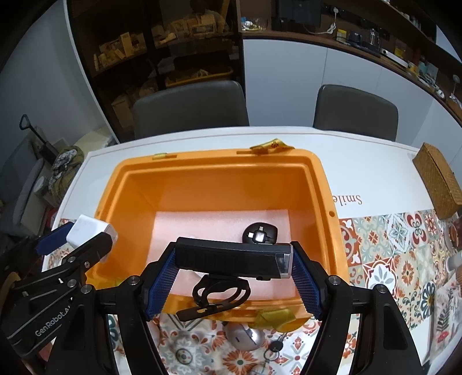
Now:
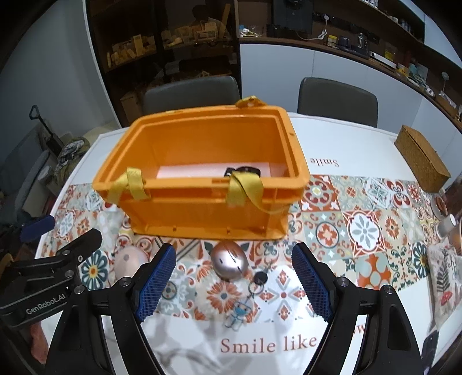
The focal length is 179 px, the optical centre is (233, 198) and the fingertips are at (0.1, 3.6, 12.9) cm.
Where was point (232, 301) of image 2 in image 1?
[248, 366]
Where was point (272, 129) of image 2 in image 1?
[299, 179]
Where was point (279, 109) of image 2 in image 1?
[311, 155]
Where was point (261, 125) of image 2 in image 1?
[285, 175]
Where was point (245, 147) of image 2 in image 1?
[261, 196]
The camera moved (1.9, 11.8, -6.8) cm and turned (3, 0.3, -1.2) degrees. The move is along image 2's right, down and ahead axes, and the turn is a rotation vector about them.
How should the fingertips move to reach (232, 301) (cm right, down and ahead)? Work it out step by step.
In image 1: (248, 366)
Lens distortion: too large to triangulate
Depth by eye ≈ 23.9 cm
Right of the camera ≈ -0.1 cm
Down from the camera ≈ 15.5 cm
Offset = (right, down, depth) − fingertips = (-0.1, 15.5, 23.9) − (0.1, 3.6, 12.9) = (-0.2, 11.9, 11.0) cm
Would closing now pinch that exact spot? no
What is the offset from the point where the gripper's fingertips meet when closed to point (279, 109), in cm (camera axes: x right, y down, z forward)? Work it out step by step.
In image 1: (311, 155)
Lens distortion: too large to triangulate
Depth by eye ≈ 28.3 cm
Right of the camera ≈ 8.3 cm
Down from the camera ≈ -16.1 cm
Offset = (right, down, depth) − fingertips = (8.3, -16.1, 28.3) − (0.1, 3.6, 12.9) = (8.2, -19.7, 15.4) cm
Would closing now pinch that exact spot? no
